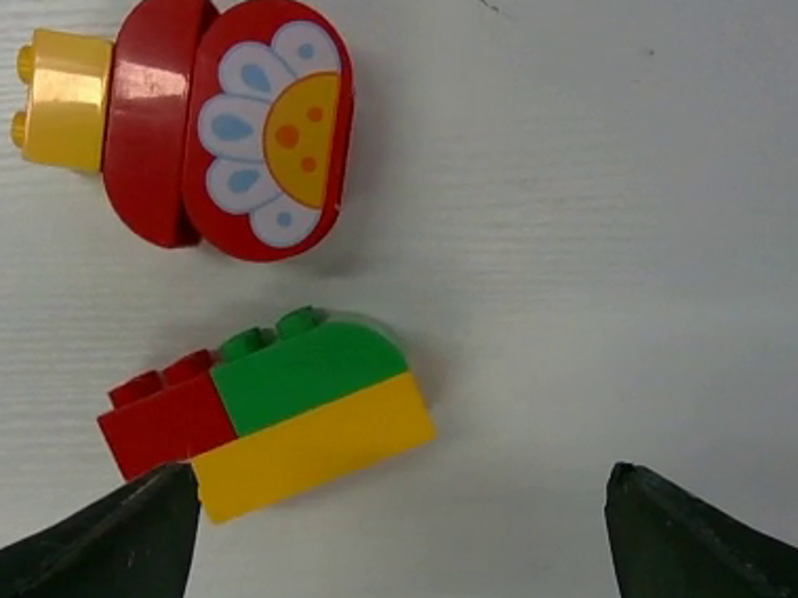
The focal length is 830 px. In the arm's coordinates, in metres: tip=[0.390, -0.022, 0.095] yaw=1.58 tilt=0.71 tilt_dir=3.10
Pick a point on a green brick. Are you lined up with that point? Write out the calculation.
Green brick: at (316, 359)
Where the gripper would land, going straight down: (389, 411)
Offset right in the picture ≈ -0.019 m
Offset up in the picture ≈ 0.013 m
Picture right, in the arm's axes = (cos(yaw), sin(yaw)) = (cos(1.58), sin(1.58)) = (-0.009, 1.000)
Picture up, in the arm's axes = (-sin(yaw), cos(yaw)) = (-1.000, -0.009)
Move = offset right · picture right + offset up · picture up = -0.019 · (-0.009, 1.000) + 0.013 · (-1.000, -0.009) = (-0.013, -0.019) m
Goal = tip + move = (0.390, -0.022) + (-0.013, -0.019) = (0.377, -0.041) m
Length of the move = √((-0.013)² + (-0.019)²) = 0.023 m
Lined up (within 0.02 m)? 0.023 ≥ 0.02, so no
